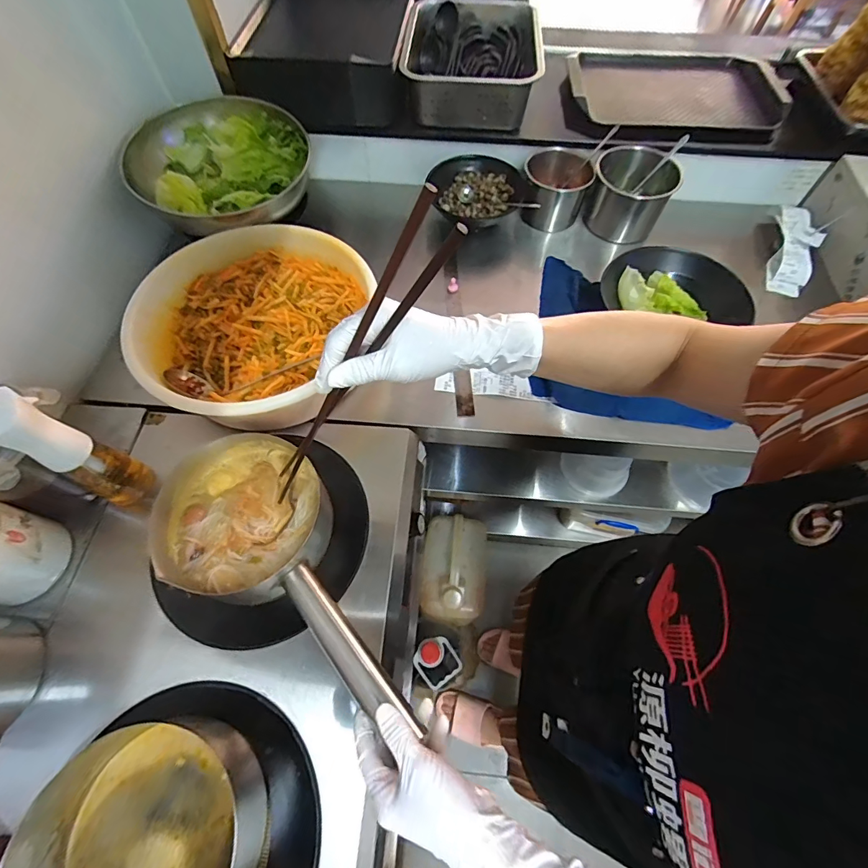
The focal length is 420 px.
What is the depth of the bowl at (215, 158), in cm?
74.0
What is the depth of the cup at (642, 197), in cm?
84.1
